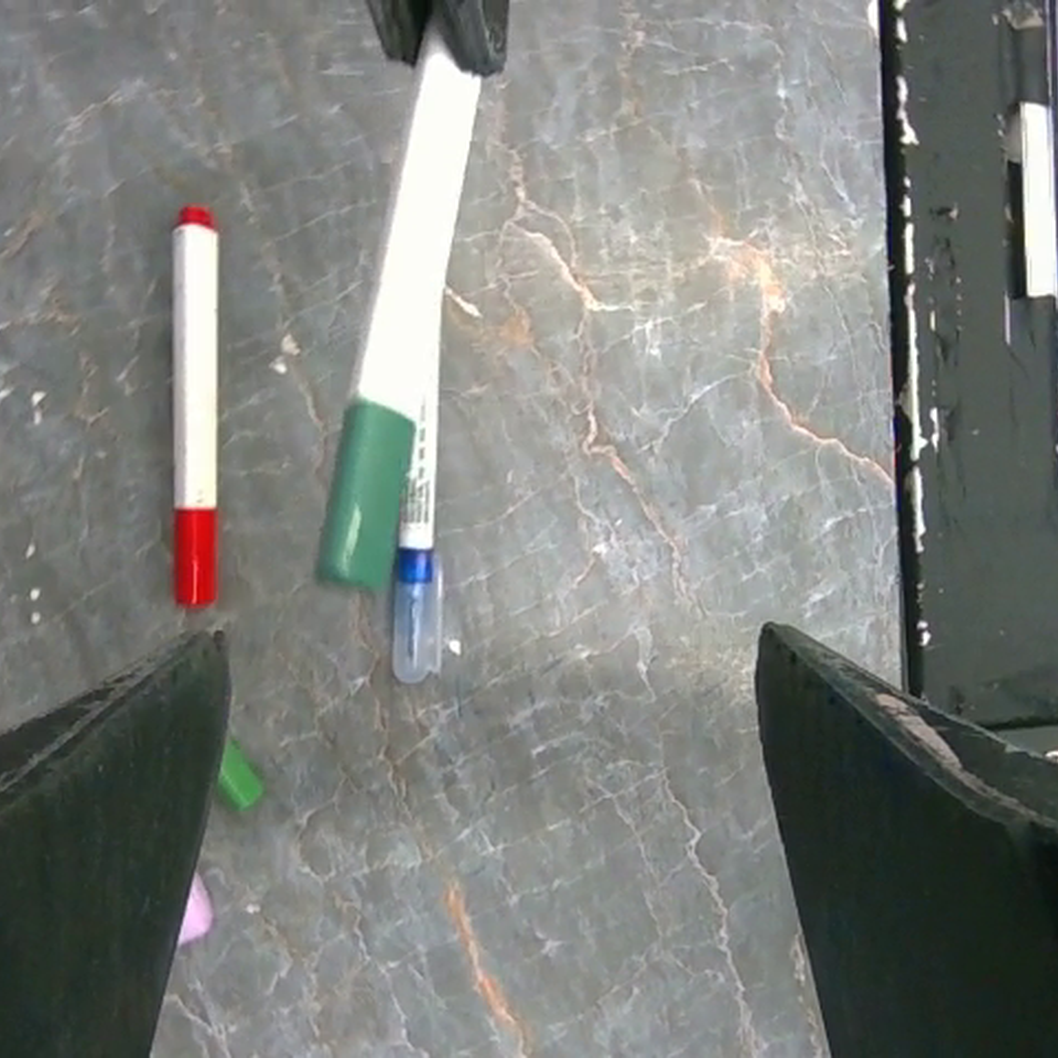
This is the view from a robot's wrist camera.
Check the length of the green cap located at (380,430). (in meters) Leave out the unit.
0.031
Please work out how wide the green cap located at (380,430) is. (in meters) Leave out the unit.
0.011
